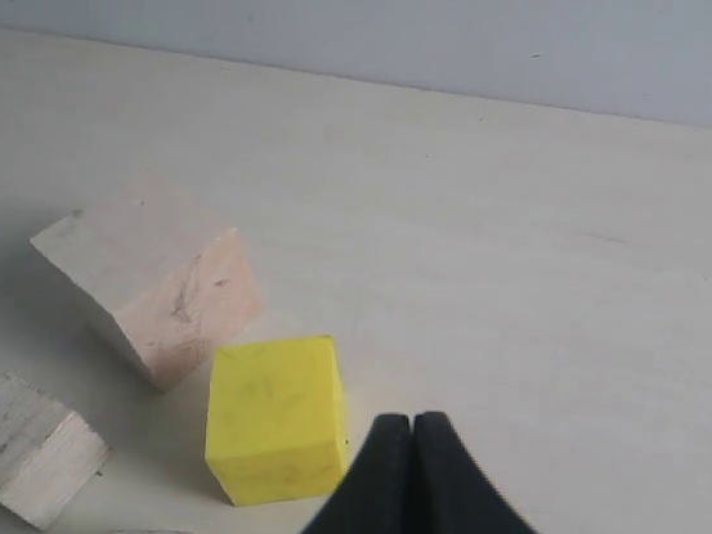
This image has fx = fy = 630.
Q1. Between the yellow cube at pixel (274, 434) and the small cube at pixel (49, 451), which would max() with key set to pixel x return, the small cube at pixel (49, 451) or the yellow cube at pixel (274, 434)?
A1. the yellow cube

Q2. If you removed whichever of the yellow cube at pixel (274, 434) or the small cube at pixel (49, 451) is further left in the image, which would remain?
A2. the yellow cube

